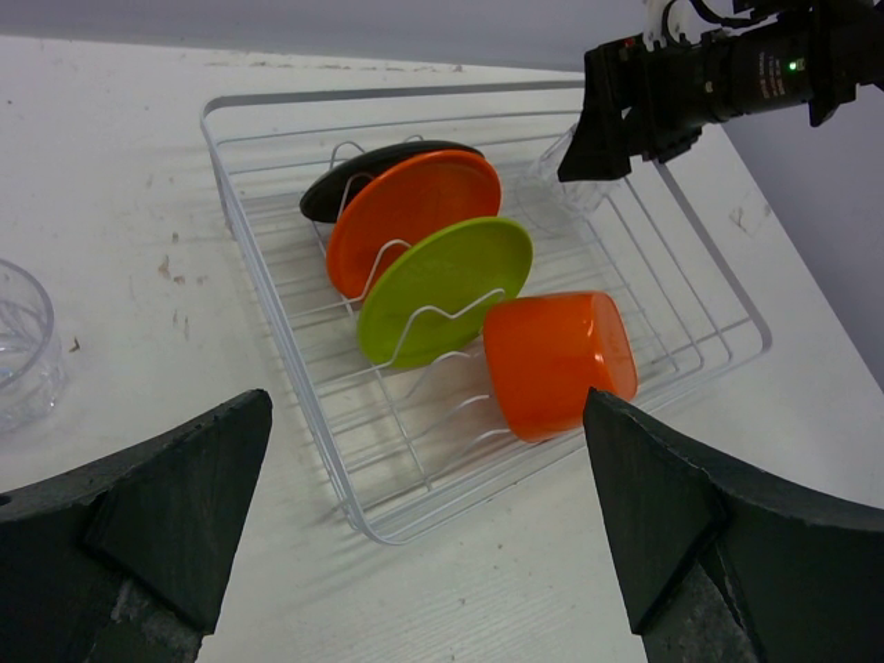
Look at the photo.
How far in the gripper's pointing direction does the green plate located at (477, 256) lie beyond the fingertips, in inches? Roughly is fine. 9 inches
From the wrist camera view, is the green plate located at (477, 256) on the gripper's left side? no
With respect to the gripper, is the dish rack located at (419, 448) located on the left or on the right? left
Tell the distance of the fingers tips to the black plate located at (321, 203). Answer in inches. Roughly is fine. 12 inches
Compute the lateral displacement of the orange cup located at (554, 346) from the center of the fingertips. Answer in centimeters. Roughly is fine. right 8 centimeters
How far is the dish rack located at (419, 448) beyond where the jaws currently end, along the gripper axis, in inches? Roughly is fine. 5 inches
